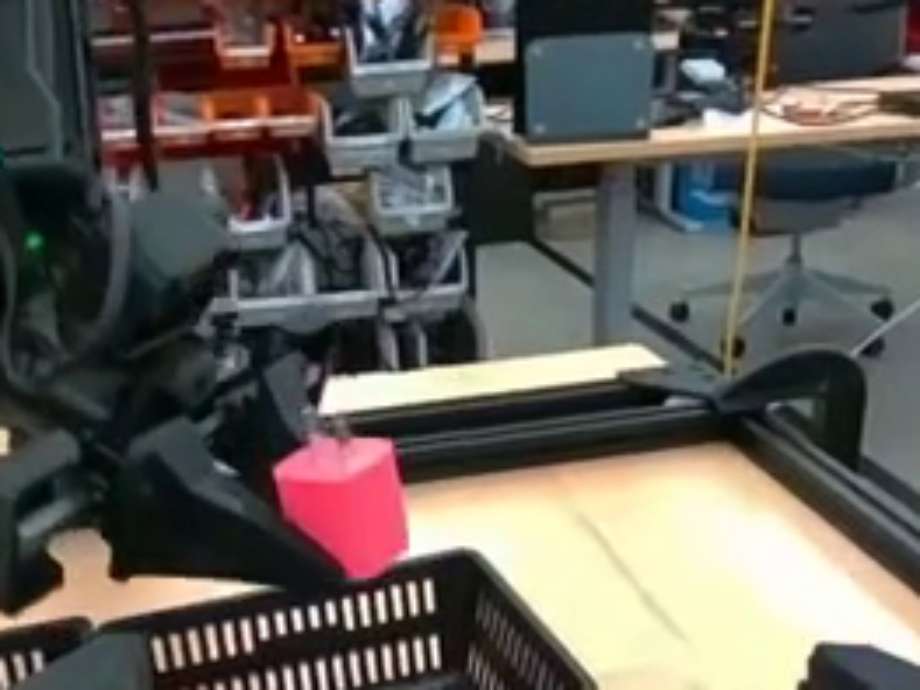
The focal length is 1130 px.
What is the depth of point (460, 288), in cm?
219.5
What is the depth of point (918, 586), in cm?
49.9
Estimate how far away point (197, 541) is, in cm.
37.0
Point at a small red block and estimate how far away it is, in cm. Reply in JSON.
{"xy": [341, 495], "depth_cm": 36.7}
